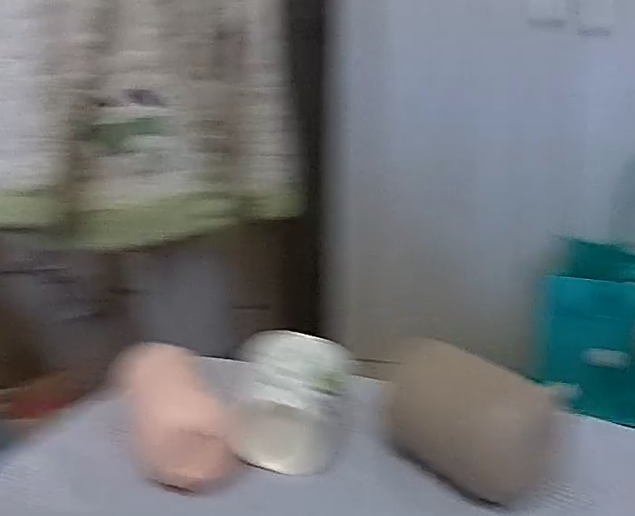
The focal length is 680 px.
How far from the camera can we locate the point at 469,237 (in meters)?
1.04

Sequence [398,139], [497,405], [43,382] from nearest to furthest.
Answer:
[497,405], [398,139], [43,382]

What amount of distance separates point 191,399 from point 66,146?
1.470 feet

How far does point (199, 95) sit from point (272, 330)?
58.1 cm

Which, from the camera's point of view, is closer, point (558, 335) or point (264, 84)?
point (558, 335)

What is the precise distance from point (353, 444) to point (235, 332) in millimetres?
774

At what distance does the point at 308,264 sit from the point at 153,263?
1.259ft

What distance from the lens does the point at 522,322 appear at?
3.393 ft

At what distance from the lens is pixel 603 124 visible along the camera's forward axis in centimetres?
94.3

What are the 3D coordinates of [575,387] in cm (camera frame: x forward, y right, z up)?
(85.0, 34.6, -16.5)

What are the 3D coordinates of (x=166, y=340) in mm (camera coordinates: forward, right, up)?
(1170, -267, -141)

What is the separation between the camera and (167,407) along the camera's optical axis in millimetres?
391

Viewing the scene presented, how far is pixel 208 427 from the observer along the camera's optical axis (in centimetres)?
38.3

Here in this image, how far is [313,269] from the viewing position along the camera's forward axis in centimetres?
142.9

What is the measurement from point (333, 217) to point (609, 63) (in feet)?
1.64

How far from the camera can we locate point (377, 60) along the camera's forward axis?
1.02 m

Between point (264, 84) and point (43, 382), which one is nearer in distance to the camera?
point (264, 84)

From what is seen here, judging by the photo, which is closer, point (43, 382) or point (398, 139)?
point (398, 139)

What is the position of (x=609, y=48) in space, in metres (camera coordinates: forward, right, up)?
(0.917, 0.426, 0.328)

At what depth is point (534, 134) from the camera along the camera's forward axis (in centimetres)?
97.8

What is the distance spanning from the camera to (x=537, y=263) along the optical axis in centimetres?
101.2

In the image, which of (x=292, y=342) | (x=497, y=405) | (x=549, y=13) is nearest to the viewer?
(x=497, y=405)

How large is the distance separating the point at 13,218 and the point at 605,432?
628 mm
